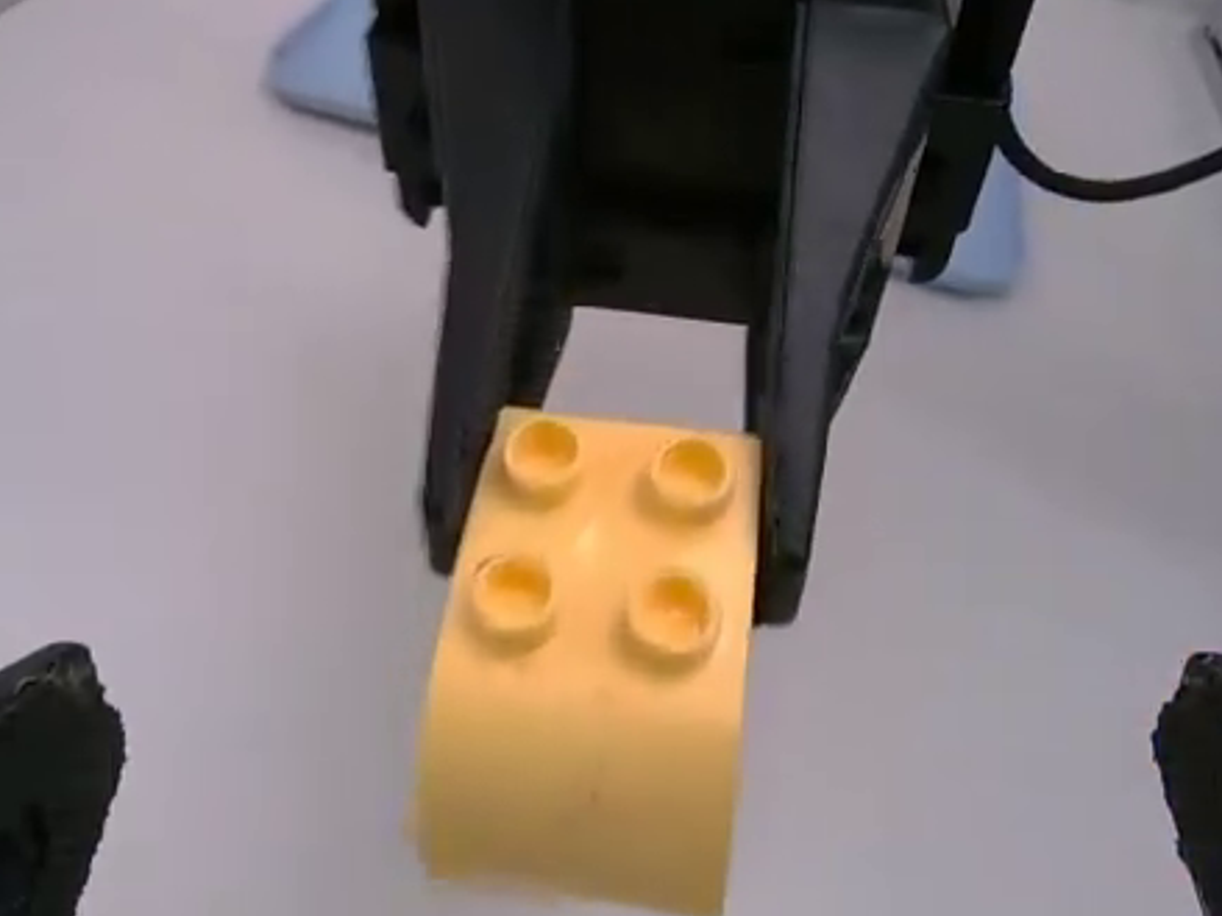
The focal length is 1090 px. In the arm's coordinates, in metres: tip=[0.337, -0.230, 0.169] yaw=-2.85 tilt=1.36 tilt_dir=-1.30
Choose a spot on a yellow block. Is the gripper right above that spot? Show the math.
Yellow block: at (591, 672)
Going straight down, the gripper lands at: (621, 767)
Gap right in the image ≈ -0.003 m
Gap up in the image ≈ 0.008 m
Image right, in the arm's axes = (cos(yaw), sin(yaw)) = (cos(-2.85), sin(-2.85)) = (-0.958, -0.287)
Image up, in the arm's axes = (-sin(yaw), cos(yaw)) = (0.287, -0.958)
Move = gap right * image right + gap up * image up = -0.003 * (-0.958, -0.287) + 0.008 * (0.287, -0.958) = (0.005, -0.007) m
Target = tip + move = (0.337, -0.230) + (0.005, -0.007) = (0.342, -0.237) m
Length of the move = sqrt(0.005^2 + (-0.007)^2) = 0.009 m
Lined up (within 0.02 m)? 0.009 < 0.02, so yes
